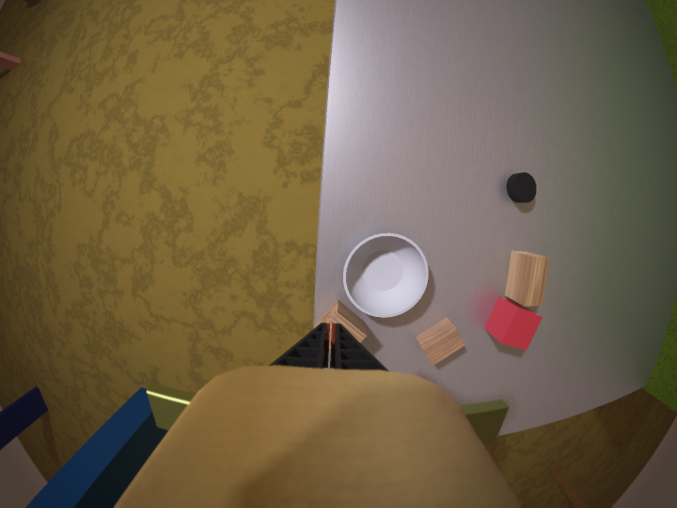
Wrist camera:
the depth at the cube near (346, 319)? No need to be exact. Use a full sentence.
The depth of the cube near (346, 319) is 29 cm.

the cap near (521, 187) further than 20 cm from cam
yes

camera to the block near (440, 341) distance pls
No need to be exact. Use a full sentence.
In camera coordinates, the block near (440, 341) has a depth of 30 cm.

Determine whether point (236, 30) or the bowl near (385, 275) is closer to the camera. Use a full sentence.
Depth-wise, of point (236, 30) and the bowl near (385, 275), the nearer is the bowl near (385, 275).

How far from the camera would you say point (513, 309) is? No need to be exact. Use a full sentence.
Point (513, 309) has a depth from the camera of 29 cm.

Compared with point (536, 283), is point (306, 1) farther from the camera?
yes

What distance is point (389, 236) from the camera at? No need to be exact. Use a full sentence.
Point (389, 236) has a depth from the camera of 29 cm.

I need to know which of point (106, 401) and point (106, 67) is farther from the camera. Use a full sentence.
Of point (106, 401) and point (106, 67), the camera is farther from point (106, 401).

